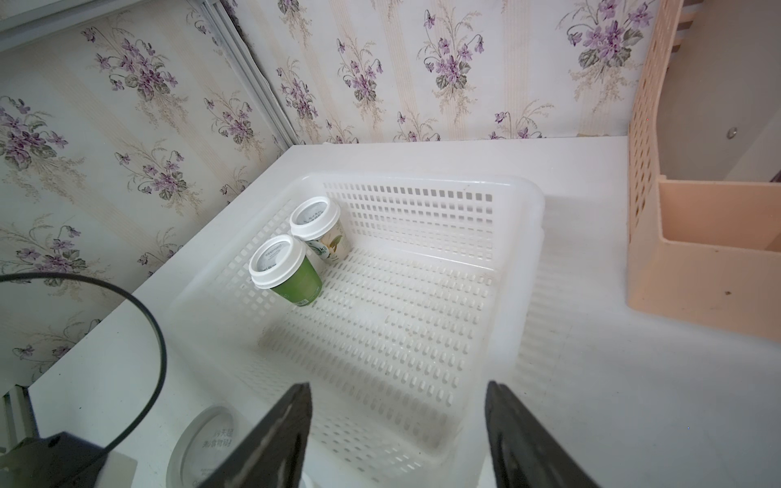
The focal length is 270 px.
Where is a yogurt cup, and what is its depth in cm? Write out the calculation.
Location: (315, 226)
Endpoints: (299, 205), (351, 249)
Span in pixels = sqrt((351 - 299)^2 + (249 - 205)^2) = 68 px
Real span: about 9.8 cm
Distance = focal length * real span / span in pixels = 270 * 9.8 / 68 = 38.9 cm
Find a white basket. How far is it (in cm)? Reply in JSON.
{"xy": [408, 332], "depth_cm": 31.1}
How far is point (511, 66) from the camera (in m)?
0.465
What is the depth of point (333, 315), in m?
0.361
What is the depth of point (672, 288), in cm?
21.5
